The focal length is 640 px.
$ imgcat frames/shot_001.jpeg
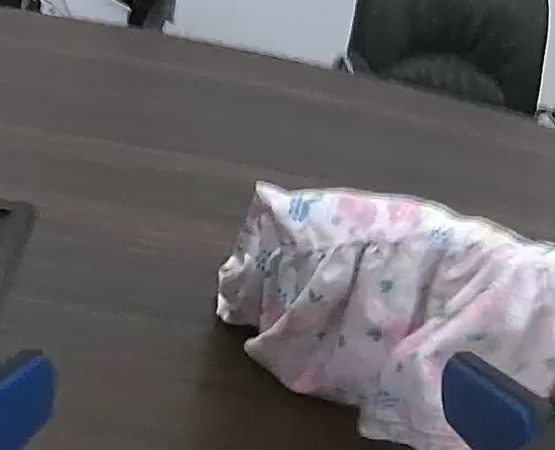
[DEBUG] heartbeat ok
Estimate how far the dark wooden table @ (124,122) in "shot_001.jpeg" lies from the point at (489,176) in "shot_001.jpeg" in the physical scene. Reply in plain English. Between the point at (489,176) in "shot_001.jpeg" and the dark wooden table @ (124,122) in "shot_001.jpeg", the distance is 36.3 cm.
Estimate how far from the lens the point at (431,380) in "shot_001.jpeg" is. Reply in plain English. The point at (431,380) in "shot_001.jpeg" has a depth from the camera of 25.1 cm.
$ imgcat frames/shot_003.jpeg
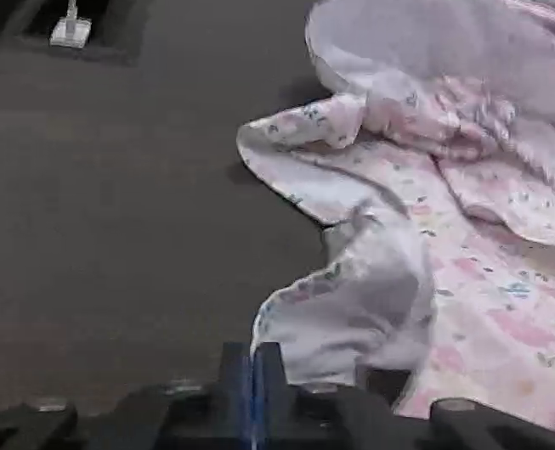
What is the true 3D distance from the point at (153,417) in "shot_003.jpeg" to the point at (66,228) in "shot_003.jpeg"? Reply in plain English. The distance from the point at (153,417) in "shot_003.jpeg" to the point at (66,228) in "shot_003.jpeg" is 19.5 cm.
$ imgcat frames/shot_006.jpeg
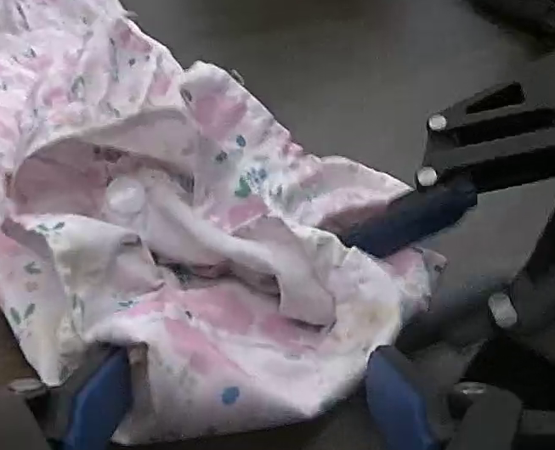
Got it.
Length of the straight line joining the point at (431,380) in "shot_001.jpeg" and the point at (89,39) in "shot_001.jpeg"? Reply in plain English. The segment joining the point at (431,380) in "shot_001.jpeg" and the point at (89,39) in "shot_001.jpeg" has a length of 56.8 cm.
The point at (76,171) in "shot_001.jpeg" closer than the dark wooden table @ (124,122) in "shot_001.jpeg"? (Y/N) Y
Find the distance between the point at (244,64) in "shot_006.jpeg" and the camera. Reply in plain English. The point at (244,64) in "shot_006.jpeg" has a depth from the camera of 39.5 cm.
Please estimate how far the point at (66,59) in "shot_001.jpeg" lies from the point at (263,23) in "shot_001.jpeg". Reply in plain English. The actual distance between the point at (66,59) in "shot_001.jpeg" and the point at (263,23) in "shot_001.jpeg" is close to 156.7 cm.
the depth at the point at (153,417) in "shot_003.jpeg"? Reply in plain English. Relative to the camera, the point at (153,417) in "shot_003.jpeg" sits at a depth of 9.1 cm.
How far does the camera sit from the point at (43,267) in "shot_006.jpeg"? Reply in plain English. The point at (43,267) in "shot_006.jpeg" appears at a camera distance of 16.3 cm.
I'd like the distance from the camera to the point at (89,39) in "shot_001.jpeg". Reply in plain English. In camera coordinates, the point at (89,39) in "shot_001.jpeg" has a depth of 66.7 cm.
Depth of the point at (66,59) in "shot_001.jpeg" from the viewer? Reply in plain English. The camera sees the point at (66,59) in "shot_001.jpeg" at a depth of 59.6 cm.
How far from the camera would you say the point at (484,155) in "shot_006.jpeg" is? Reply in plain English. The point at (484,155) in "shot_006.jpeg" sits 19.0 cm from the camera.
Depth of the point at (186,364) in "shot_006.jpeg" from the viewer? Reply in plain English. The point at (186,364) in "shot_006.jpeg" lies at roughly 13.5 cm from the camera.
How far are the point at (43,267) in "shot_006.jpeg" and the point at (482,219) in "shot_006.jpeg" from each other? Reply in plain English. The point at (482,219) in "shot_006.jpeg" lies at a distance from the point at (43,267) in "shot_006.jpeg" of about 21.9 cm.
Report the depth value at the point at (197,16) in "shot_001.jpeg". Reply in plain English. The camera is separated from the point at (197,16) in "shot_001.jpeg" by 202.7 cm.
